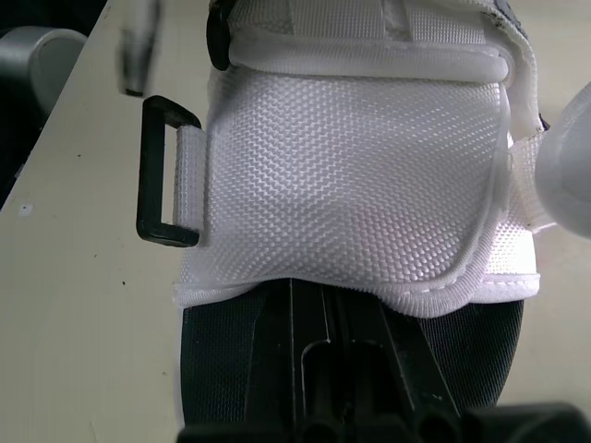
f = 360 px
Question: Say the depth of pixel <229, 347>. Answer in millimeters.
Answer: Around 85 mm

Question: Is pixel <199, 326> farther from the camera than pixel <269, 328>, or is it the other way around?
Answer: Pixel <199, 326>

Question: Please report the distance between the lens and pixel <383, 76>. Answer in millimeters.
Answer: Around 83 mm

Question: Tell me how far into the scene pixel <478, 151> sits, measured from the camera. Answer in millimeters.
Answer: Around 82 mm

